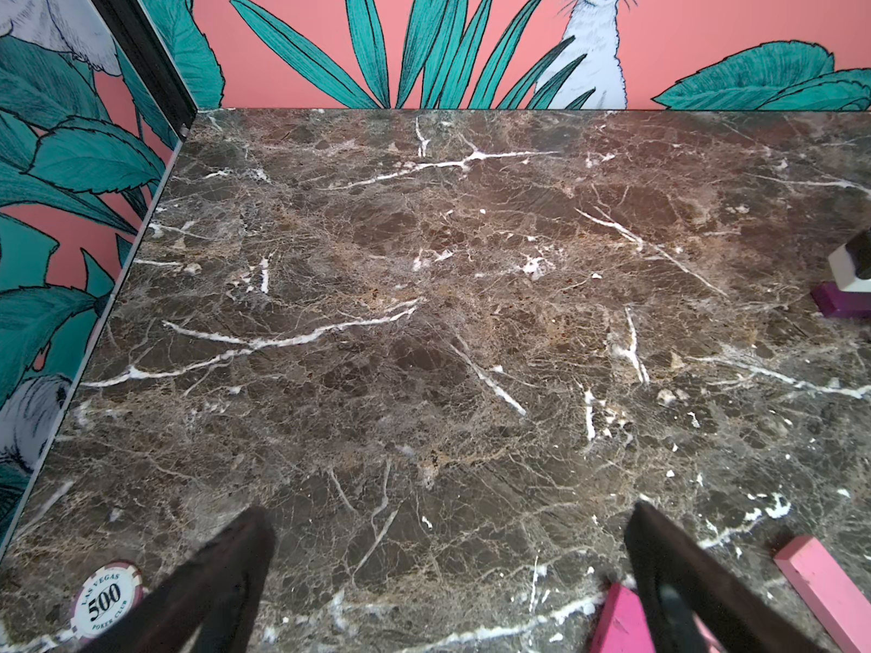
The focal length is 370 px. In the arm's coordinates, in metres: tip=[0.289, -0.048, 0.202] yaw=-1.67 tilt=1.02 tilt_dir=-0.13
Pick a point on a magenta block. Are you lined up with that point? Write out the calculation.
Magenta block: at (618, 622)
Where the gripper would land if lowered vertically: (436, 543)
Gap right in the picture ≈ 0.113 m
Gap up in the picture ≈ -0.041 m
Picture right, in the arm's axes = (cos(yaw), sin(yaw)) = (cos(-1.67), sin(-1.67)) = (-0.099, -0.995)
Picture up, in the arm's axes = (-sin(yaw), cos(yaw)) = (0.995, -0.099)
Move = gap right × picture right + gap up × picture up = 0.113 × (-0.099, -0.995) + (-0.041) × (0.995, -0.099) = (-0.052, -0.108) m
Target = tip + move = (0.289, -0.048) + (-0.052, -0.108) = (0.237, -0.156) m
Length of the move = √((-0.052)² + (-0.108)²) = 0.120 m
Lined up (within 0.02 m)? 0.120 ≥ 0.02, so no
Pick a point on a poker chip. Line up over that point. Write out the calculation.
Poker chip: at (106, 594)
Where the gripper would land if lowered vertically: (436, 543)
Gap right in the picture ≈ -0.212 m
Gap up in the picture ≈ -0.026 m
Picture right, in the arm's axes = (cos(yaw), sin(yaw)) = (cos(-1.67), sin(-1.67)) = (-0.099, -0.995)
Picture up, in the arm's axes = (-sin(yaw), cos(yaw)) = (0.995, -0.099)
Move = gap right × picture right + gap up × picture up = -0.212 × (-0.099, -0.995) + (-0.026) × (0.995, -0.099) = (-0.005, 0.214) m
Target = tip + move = (0.289, -0.048) + (-0.005, 0.214) = (0.284, 0.166) m
Length of the move = √((-0.005)² + 0.214²) = 0.214 m
Already lined up (within 0.02 m)? 0.214 ≥ 0.02, so no
